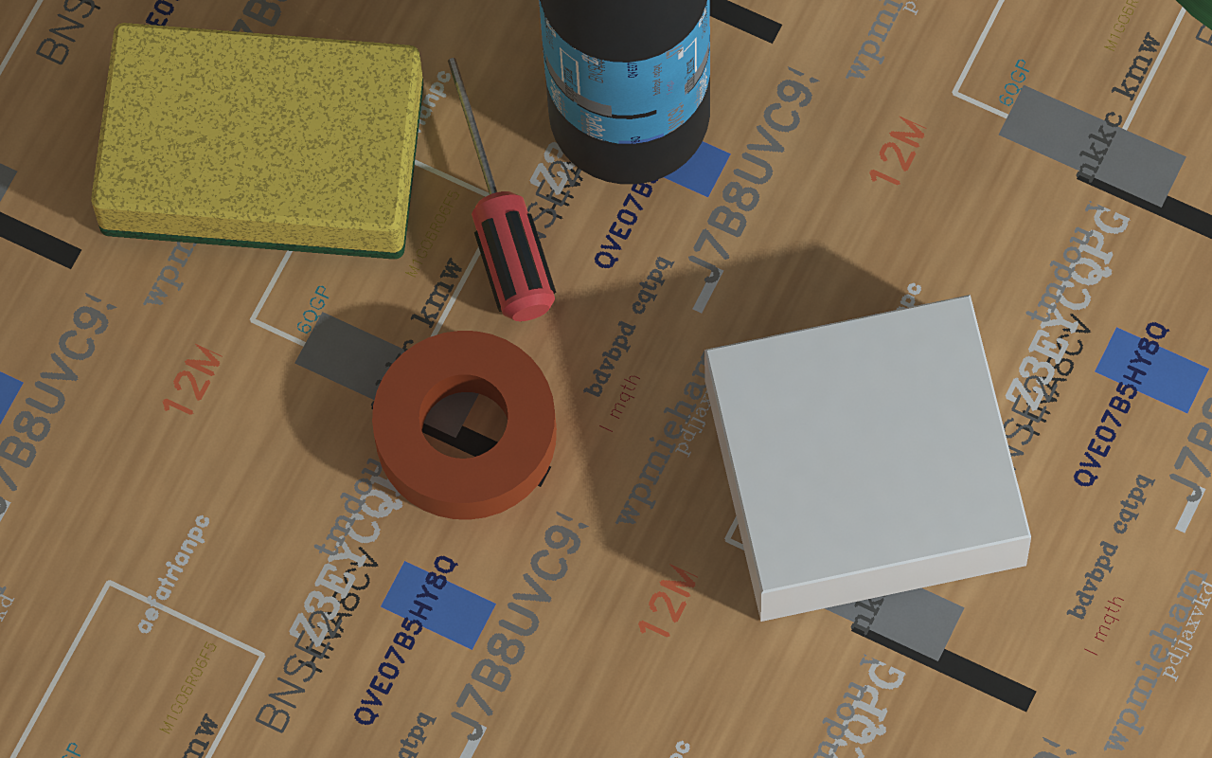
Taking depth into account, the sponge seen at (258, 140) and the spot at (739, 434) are 0.7 ft apart.
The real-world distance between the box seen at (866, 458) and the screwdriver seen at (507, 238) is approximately 0.5 ft.
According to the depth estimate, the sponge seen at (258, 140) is 6.4 ft from the camera.
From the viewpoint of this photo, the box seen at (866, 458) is 6.3 ft away.
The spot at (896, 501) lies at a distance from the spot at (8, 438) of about 1.1 ft.
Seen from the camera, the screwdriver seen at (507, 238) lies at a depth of 6.4 ft.
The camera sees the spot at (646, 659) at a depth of 6.3 ft.
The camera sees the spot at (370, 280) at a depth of 6.5 ft.
